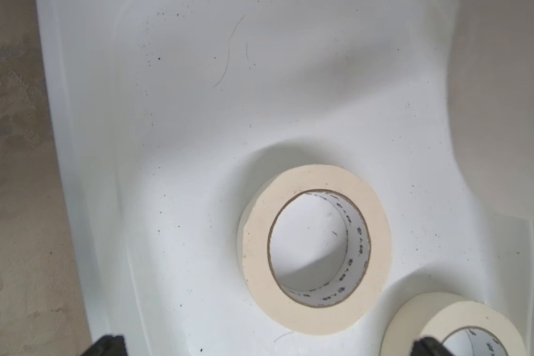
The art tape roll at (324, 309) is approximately 11.1 cm in width.
